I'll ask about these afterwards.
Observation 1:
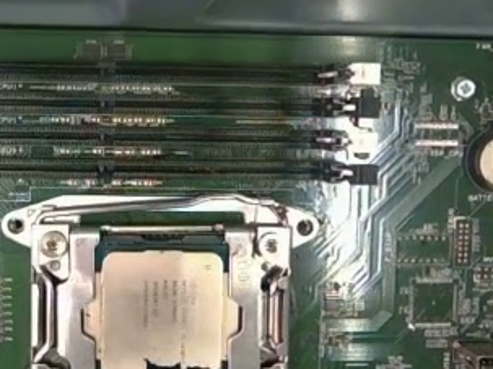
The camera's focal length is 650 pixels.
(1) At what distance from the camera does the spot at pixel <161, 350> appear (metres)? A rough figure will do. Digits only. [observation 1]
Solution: 0.21
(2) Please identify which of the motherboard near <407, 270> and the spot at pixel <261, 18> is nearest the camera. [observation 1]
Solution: spot at pixel <261, 18>
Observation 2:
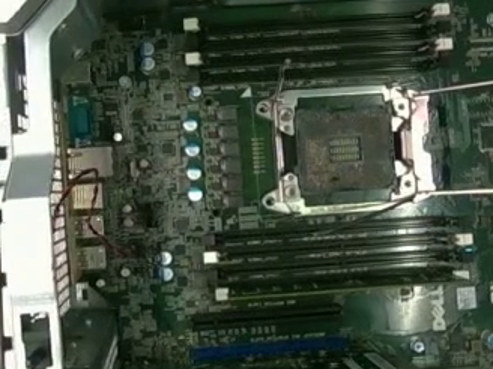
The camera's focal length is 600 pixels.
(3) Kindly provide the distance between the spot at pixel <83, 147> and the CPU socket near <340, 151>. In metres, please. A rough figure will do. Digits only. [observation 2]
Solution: 0.15
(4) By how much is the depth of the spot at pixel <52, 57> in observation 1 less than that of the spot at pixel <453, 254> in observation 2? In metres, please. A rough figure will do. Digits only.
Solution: 0.17
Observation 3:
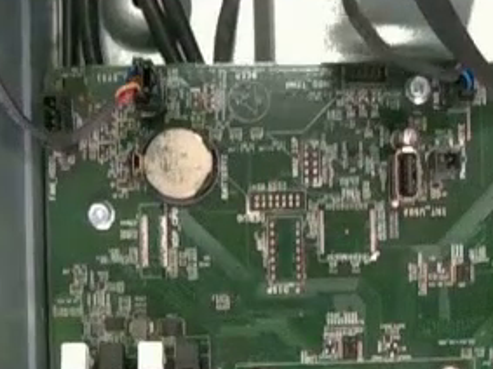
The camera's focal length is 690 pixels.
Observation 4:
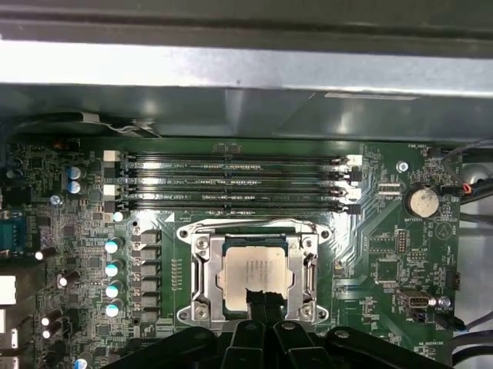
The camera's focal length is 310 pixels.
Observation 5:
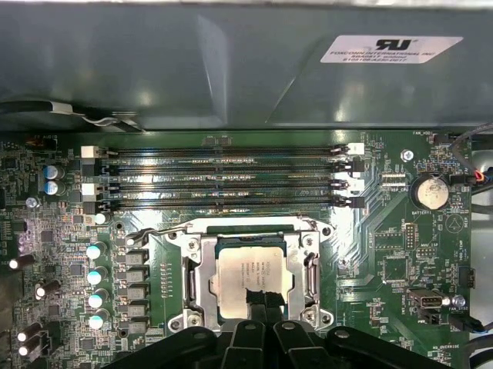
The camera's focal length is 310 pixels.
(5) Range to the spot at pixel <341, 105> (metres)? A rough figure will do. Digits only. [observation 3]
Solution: 0.21
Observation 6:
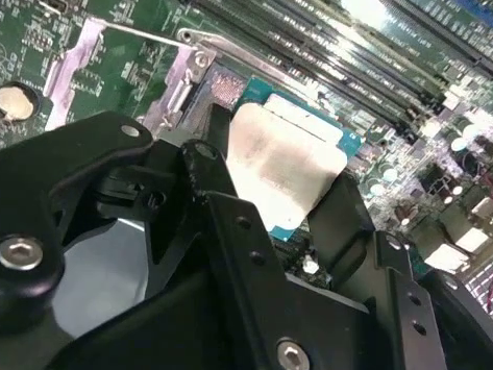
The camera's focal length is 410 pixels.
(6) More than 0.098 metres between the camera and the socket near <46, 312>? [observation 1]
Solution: Yes
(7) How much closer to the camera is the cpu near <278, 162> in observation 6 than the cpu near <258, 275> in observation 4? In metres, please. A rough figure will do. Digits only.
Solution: 0.06
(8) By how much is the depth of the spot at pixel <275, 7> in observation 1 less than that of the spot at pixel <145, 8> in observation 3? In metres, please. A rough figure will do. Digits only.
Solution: 0.05
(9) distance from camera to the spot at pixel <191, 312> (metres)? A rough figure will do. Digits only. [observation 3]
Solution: 0.21
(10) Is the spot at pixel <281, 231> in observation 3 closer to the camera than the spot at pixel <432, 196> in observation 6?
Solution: Yes
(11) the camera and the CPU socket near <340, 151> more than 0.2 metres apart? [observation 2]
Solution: Yes
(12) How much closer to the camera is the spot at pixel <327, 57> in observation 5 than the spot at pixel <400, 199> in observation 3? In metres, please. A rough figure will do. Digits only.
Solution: 0.12
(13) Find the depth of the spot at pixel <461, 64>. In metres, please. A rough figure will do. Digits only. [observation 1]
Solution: 0.23
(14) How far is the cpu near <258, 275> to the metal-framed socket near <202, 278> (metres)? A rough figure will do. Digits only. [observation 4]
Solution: 0.04
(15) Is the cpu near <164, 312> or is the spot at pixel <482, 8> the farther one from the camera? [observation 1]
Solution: cpu near <164, 312>
